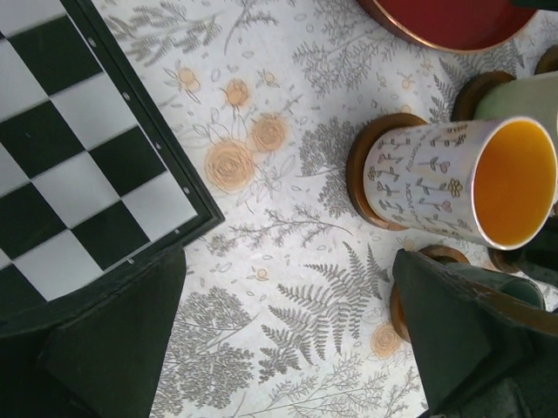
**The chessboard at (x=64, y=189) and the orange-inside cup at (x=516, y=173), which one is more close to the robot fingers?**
chessboard

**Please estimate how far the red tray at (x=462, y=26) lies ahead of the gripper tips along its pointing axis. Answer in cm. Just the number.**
29.2

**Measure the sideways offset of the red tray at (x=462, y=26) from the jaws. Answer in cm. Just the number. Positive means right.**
16.4

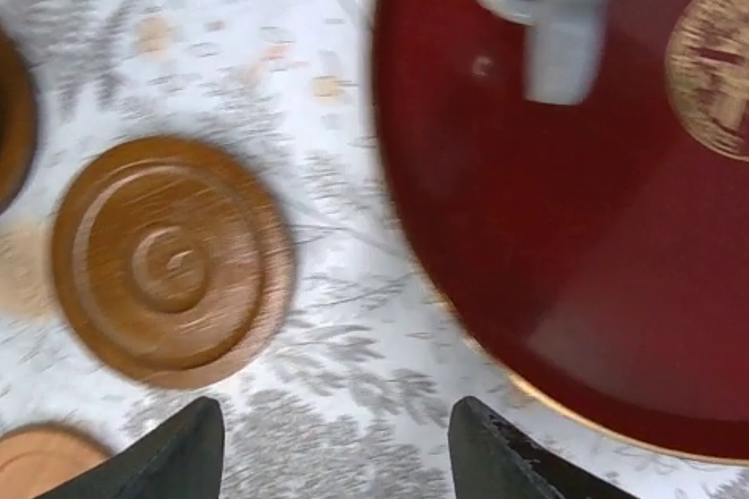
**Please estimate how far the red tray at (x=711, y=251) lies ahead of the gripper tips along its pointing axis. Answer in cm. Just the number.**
11.6

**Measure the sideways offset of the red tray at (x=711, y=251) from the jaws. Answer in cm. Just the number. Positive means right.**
15.0

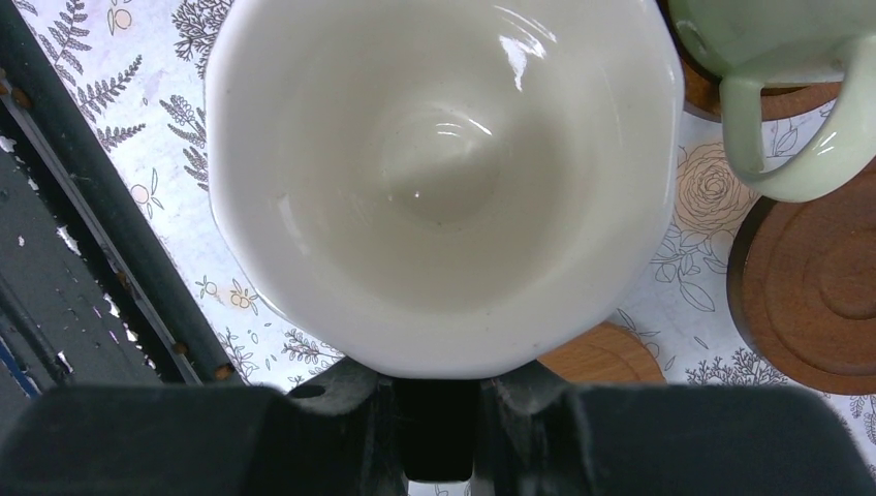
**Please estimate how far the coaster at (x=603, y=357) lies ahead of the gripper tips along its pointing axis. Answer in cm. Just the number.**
1.2

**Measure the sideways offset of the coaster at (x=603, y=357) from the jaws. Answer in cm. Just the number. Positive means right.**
7.4

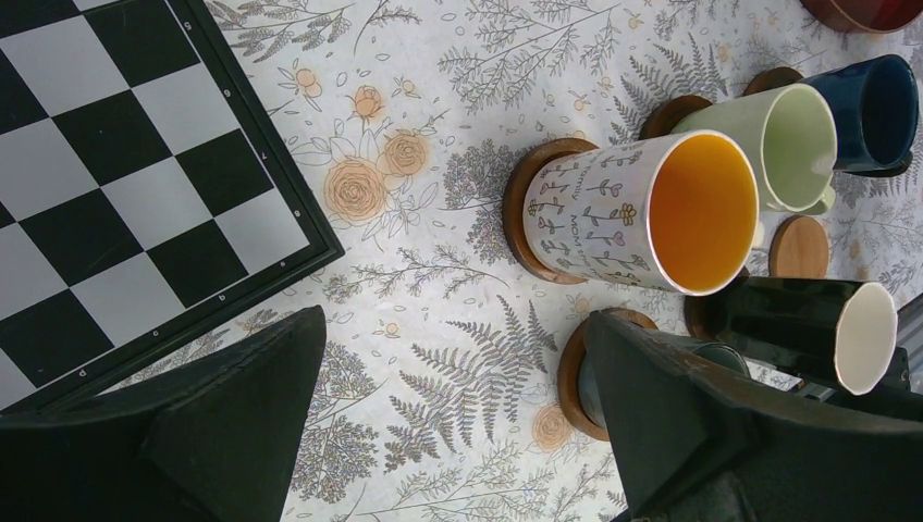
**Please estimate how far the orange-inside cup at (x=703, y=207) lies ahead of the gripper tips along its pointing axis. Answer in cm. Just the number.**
12.7

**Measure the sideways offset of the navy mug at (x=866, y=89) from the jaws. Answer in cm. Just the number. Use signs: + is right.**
33.9

